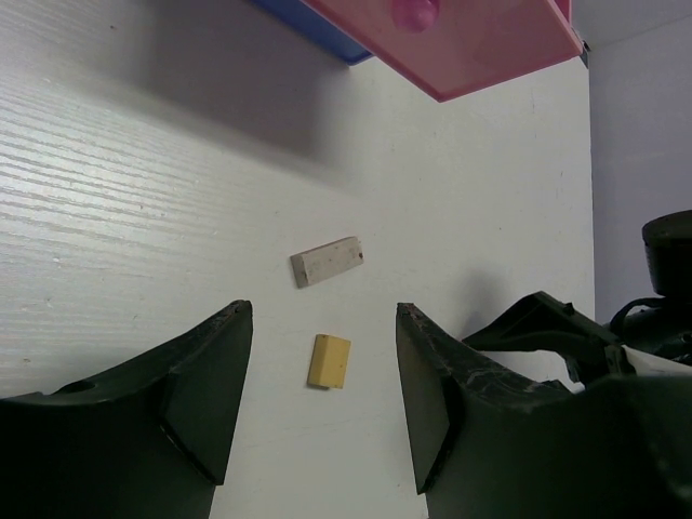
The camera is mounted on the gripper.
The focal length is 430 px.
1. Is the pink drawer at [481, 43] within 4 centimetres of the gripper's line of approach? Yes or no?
No.
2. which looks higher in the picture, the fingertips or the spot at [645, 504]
The fingertips are higher in the picture.
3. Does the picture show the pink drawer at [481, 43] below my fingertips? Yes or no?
No.
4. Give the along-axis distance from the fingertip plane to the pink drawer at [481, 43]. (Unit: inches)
That'd be 4.6 inches.
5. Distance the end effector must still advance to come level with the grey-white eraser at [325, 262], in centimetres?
About 9.5 centimetres, forward only.
